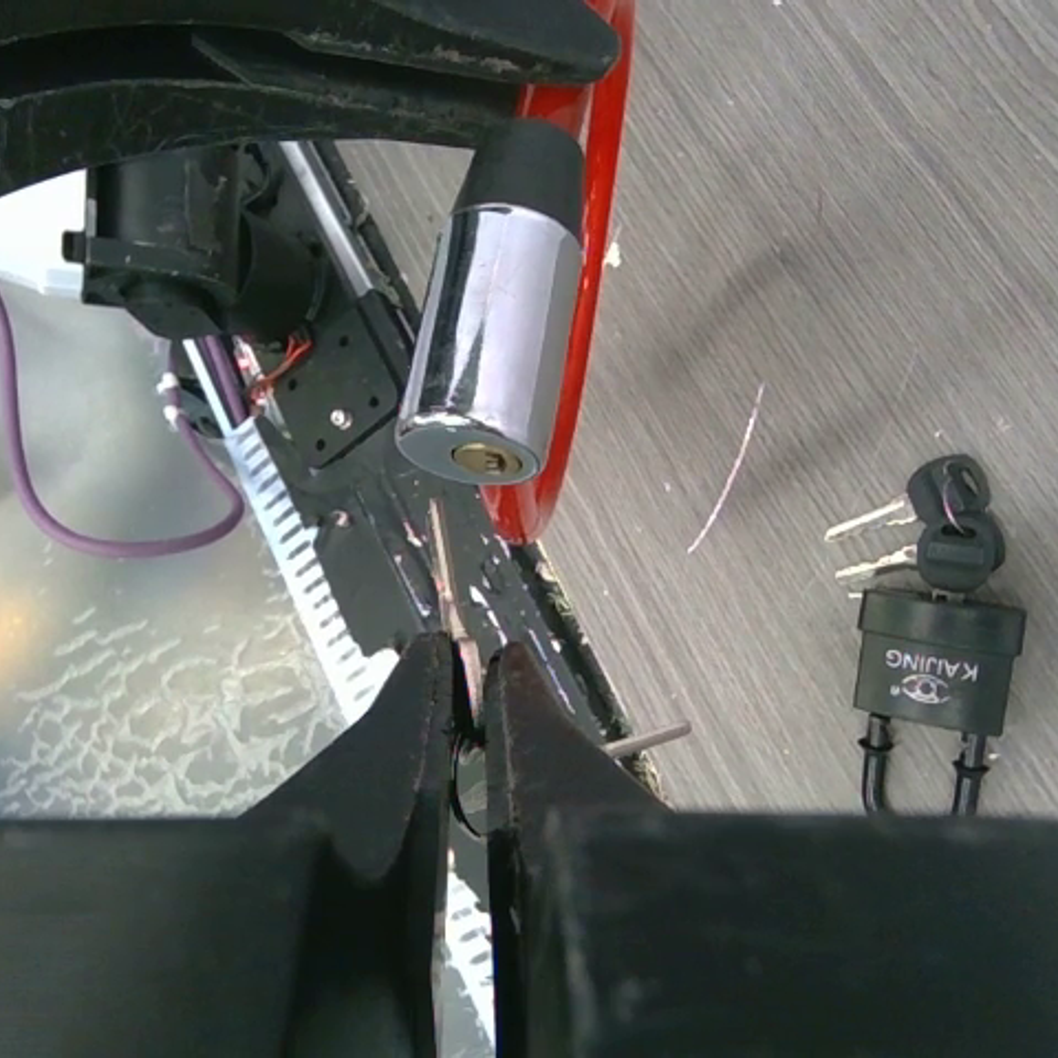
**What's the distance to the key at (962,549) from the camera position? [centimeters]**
~35.4 cm.

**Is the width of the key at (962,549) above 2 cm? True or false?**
True.

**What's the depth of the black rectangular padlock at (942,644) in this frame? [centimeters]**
~34.9 cm.

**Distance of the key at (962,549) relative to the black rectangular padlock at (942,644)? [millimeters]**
~37 mm.

